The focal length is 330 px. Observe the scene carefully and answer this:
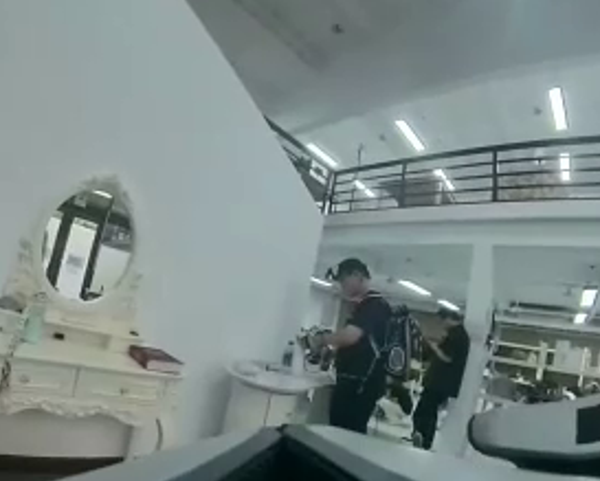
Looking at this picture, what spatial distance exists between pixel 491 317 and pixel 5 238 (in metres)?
4.07

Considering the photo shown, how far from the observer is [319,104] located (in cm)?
608.7

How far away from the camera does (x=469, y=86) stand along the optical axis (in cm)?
481.0

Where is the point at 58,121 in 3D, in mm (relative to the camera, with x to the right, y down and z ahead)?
(-1140, -597, 1332)

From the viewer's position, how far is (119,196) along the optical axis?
5.149 ft

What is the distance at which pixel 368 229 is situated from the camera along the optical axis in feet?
14.96

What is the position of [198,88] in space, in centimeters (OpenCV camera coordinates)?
(-60.0, -93.8, 190.2)

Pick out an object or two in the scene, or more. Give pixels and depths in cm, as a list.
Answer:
- dressing table (62, 381): 101.4 cm

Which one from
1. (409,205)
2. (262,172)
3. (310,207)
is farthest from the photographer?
(409,205)

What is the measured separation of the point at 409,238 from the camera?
13.617ft

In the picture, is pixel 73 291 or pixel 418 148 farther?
pixel 418 148

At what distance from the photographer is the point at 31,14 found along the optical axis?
1.18 m

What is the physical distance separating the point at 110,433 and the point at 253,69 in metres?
6.26

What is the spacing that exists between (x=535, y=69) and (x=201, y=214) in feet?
16.69

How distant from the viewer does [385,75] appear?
531.4 cm

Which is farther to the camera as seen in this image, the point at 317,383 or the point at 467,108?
the point at 467,108

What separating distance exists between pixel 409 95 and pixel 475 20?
1.51 meters

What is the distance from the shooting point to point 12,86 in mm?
1160
